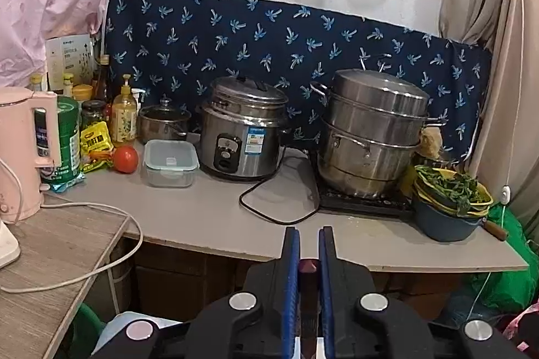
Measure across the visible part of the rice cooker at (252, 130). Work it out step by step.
Actual span ~ 22.7 cm
Edge pixels: (202, 124), (282, 134)
Span in pixels = sqrt((282 - 202)**2 + (134 - 124)**2) = 81 px
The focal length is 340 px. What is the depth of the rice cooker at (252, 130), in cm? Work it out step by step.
Distance from the camera = focal length * actual span / span in pixels = 340 * 22.7 / 81 = 95.3 cm
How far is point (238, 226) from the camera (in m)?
0.738
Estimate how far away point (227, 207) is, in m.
0.804
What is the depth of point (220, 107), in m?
0.886
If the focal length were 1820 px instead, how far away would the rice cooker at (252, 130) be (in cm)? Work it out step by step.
Distance from the camera = focal length * actual span / span in pixels = 1820 * 22.7 / 81 = 510.0 cm
